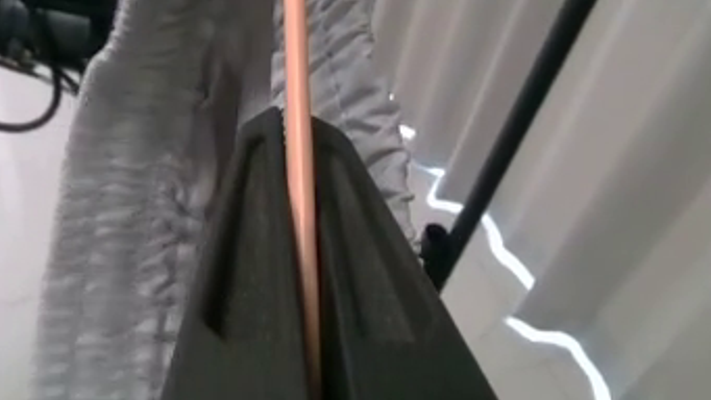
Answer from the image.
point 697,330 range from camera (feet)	4.3
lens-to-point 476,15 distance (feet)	5.2
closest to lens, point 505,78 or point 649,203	point 649,203
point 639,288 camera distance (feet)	4.7
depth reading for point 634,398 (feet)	4.8
